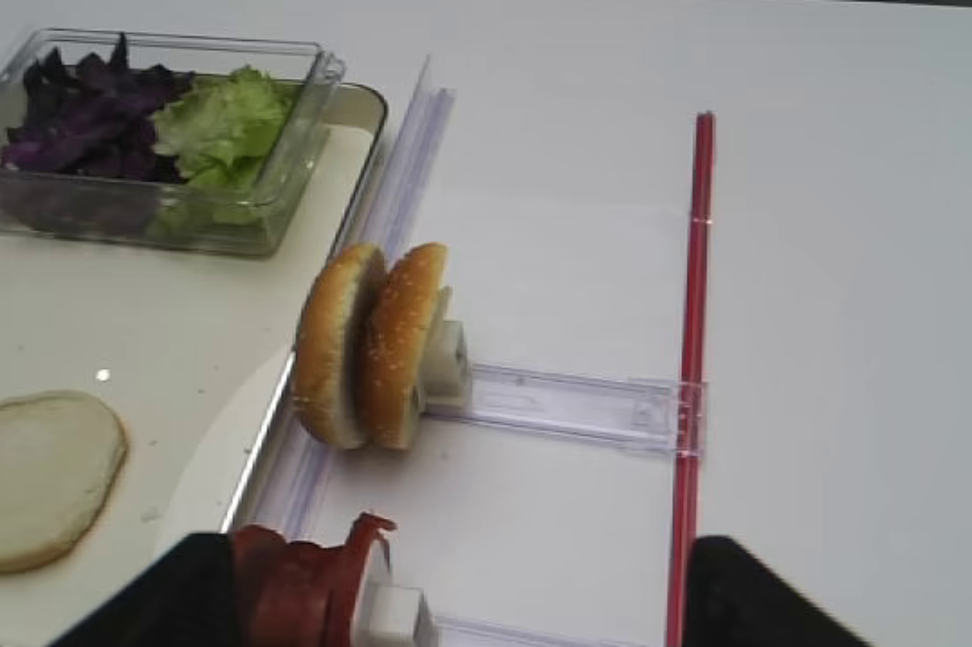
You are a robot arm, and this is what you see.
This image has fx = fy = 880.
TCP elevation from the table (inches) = 8.9
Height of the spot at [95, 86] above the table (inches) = 1.3
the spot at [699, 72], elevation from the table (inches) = 0.0
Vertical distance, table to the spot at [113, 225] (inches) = 0.6
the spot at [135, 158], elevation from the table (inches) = 0.7
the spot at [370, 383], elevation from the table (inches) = 2.3
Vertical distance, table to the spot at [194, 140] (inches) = 1.2
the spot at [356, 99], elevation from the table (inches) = 0.7
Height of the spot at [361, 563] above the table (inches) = 2.2
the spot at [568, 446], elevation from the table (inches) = 0.0
